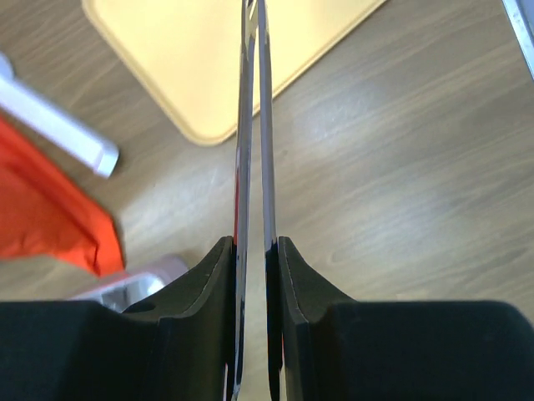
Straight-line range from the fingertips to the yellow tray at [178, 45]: 11.2 in.
